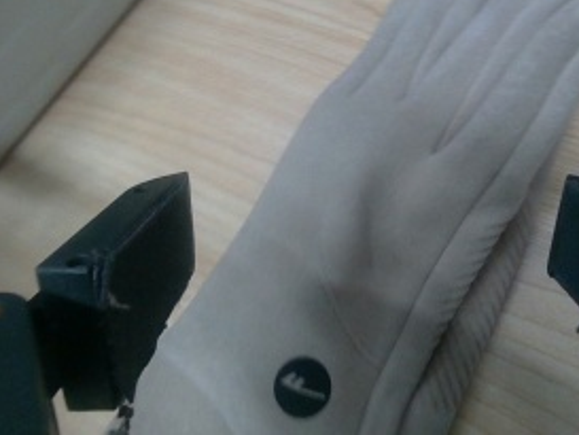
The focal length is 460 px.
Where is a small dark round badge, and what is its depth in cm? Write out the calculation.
Location: (302, 387)
Opposite edges: (274, 387), (329, 387)
Apparent size = 329 - 274 = 55 px
Physical size ≈ 1.5 cm
Depth = focal length × physical size / apparent size = 460 × 1.5 / 55 = 12.5 cm
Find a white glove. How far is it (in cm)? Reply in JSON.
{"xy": [297, 346], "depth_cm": 12.7}
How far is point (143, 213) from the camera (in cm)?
7.8
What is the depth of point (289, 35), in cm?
23.5
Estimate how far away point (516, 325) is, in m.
0.145
